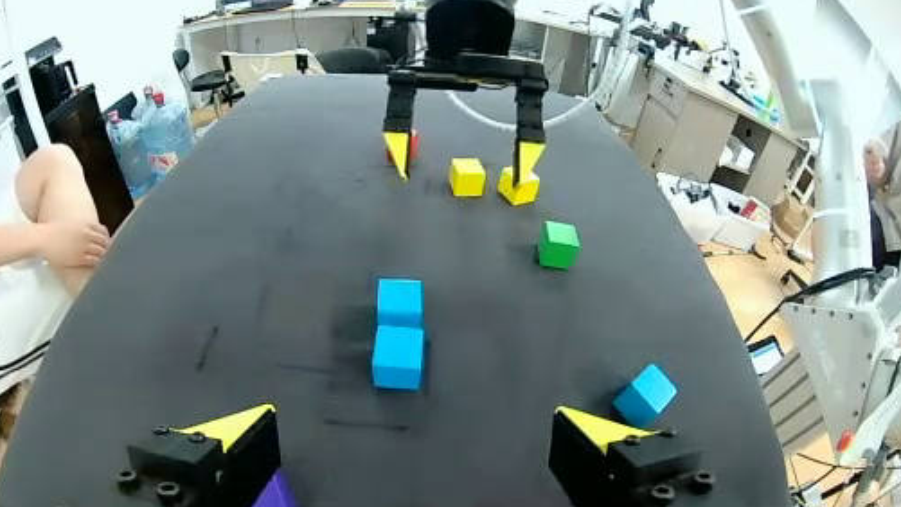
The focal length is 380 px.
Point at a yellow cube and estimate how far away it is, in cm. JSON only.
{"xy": [464, 175], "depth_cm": 38.0}
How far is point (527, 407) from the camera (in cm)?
23.8
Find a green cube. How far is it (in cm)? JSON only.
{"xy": [558, 249], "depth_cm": 31.7}
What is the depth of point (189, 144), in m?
1.69
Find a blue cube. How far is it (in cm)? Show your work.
Position in the image: (398, 356)
Edges: (398, 328), (398, 389)
Size in the image = 389 - 328 = 61 px
True size: about 4.0 cm
Depth = focal length * true size / size in the image = 380 * 4.0 / 61 = 24.9 cm
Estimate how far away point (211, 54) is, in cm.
235.2
